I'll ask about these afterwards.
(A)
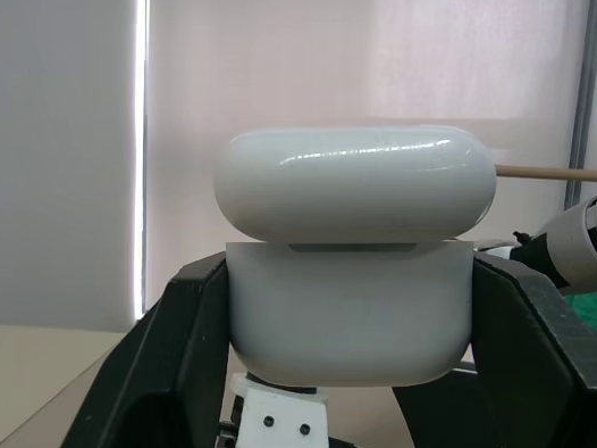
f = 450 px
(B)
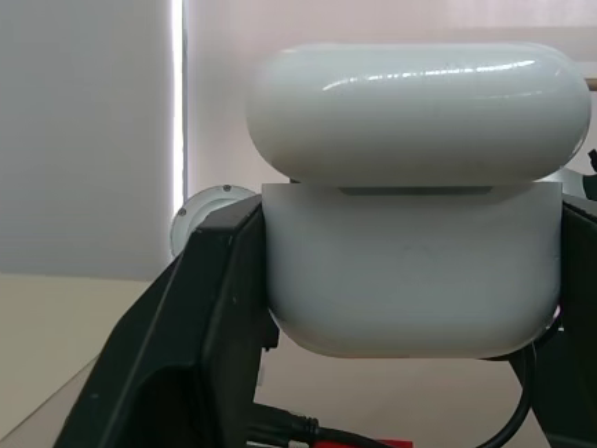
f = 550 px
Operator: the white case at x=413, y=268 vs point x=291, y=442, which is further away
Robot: point x=291, y=442
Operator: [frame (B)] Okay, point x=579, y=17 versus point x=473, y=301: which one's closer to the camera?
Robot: point x=473, y=301
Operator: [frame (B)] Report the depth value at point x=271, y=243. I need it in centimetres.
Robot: 9.2 cm
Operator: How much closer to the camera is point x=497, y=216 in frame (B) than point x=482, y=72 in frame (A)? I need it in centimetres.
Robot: 90.0 cm
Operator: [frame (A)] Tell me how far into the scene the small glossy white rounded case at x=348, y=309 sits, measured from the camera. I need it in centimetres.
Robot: 8.9 cm
